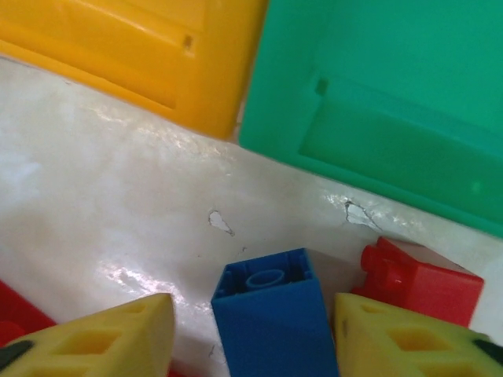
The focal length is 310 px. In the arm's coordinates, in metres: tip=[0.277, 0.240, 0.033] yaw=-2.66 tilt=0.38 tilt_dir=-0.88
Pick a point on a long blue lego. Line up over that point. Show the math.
Long blue lego: at (268, 305)
Where the gripper would land: (253, 308)
Offset right in the image ≈ 0.005 m
Offset up in the image ≈ 0.004 m
Image right, in the arm's axes = (cos(yaw), sin(yaw)) = (cos(-2.66), sin(-2.66)) = (-0.886, -0.463)
Image up, in the arm's axes = (-sin(yaw), cos(yaw)) = (0.463, -0.886)
Move = offset right × image right + offset up × image up = 0.005 × (-0.886, -0.463) + 0.004 × (0.463, -0.886) = (-0.003, -0.006) m
Goal = tip + move = (0.277, 0.240) + (-0.003, -0.006) = (0.274, 0.234) m
Length of the move = √((-0.003)² + (-0.006)²) = 0.007 m
Lined up to begin with (within 0.02 m)? 0.007 < 0.02, so yes
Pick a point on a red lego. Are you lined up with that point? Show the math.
Red lego: at (411, 278)
Where the gripper would land: (253, 308)
Offset right in the image ≈ 0.044 m
Offset up in the image ≈ 0.012 m
Image right, in the arm's axes = (cos(yaw), sin(yaw)) = (cos(-2.66), sin(-2.66)) = (-0.886, -0.463)
Image up, in the arm's axes = (-sin(yaw), cos(yaw)) = (0.463, -0.886)
Move = offset right × image right + offset up × image up = 0.044 × (-0.886, -0.463) + 0.012 × (0.463, -0.886) = (-0.033, -0.031) m
Goal = tip + move = (0.277, 0.240) + (-0.033, -0.031) = (0.244, 0.209) m
Length of the move = √((-0.033)² + (-0.031)²) = 0.045 m
Lined up (within 0.02 m)? 0.045 ≥ 0.02, so no
